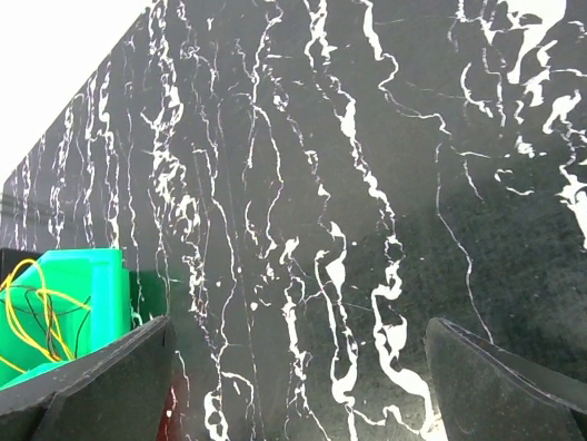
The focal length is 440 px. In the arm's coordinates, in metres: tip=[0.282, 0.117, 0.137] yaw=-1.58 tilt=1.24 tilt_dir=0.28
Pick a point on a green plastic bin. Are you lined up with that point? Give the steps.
Green plastic bin: at (91, 275)
Where the gripper would land if lowered straight down: (447, 350)
Offset right in the picture ≈ -0.349 m
Offset up in the picture ≈ 0.095 m
Picture right, in the arm's axes = (cos(yaw), sin(yaw)) = (cos(-1.58), sin(-1.58)) = (-0.009, -1.000)
Picture up, in the arm's axes = (-sin(yaw), cos(yaw)) = (1.000, -0.009)
Move = offset right · picture right + offset up · picture up = -0.349 · (-0.009, -1.000) + 0.095 · (1.000, -0.009) = (0.098, 0.348) m
Target = tip + move = (0.282, 0.117) + (0.098, 0.348) = (0.380, 0.465) m
Distance to move = √(0.098² + 0.348²) = 0.362 m
Lined up (within 0.02 m)? 0.362 ≥ 0.02, so no
